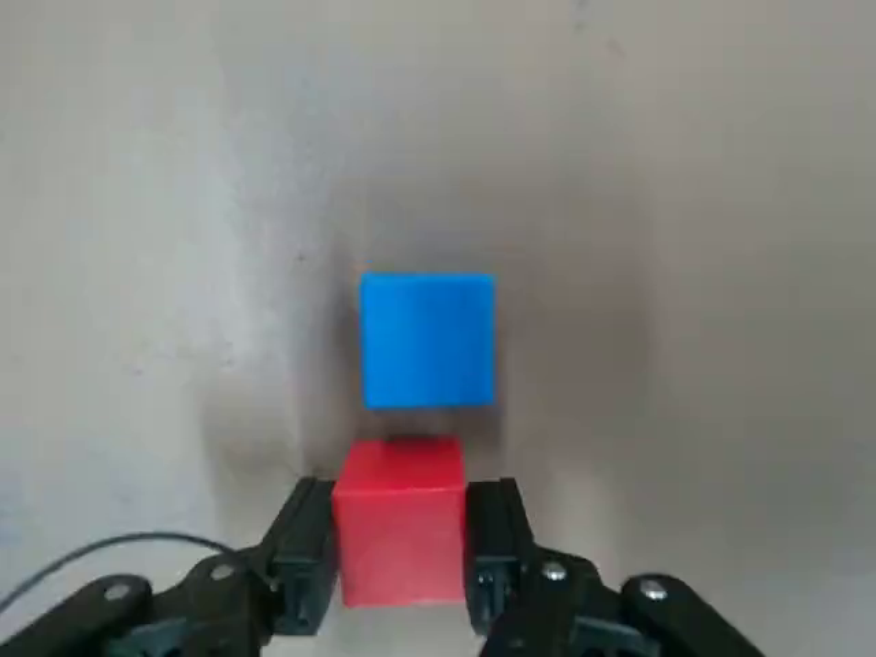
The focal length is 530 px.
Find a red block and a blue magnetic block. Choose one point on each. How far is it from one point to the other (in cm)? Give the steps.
Red block: pixel (400, 489), depth ≈ 12.7 cm
Blue magnetic block: pixel (427, 322), depth ≈ 14.0 cm
Offset across the image ≈ 4.1 cm
Depth offset = 14.0 − 12.7 = 1.3 cm
Total distance = √(offset across the image² + depth offset²) = √(4.1² + 1.3²) = 4.3 cm
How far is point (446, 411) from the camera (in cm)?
17.6
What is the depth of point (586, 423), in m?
0.182
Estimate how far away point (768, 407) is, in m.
0.188
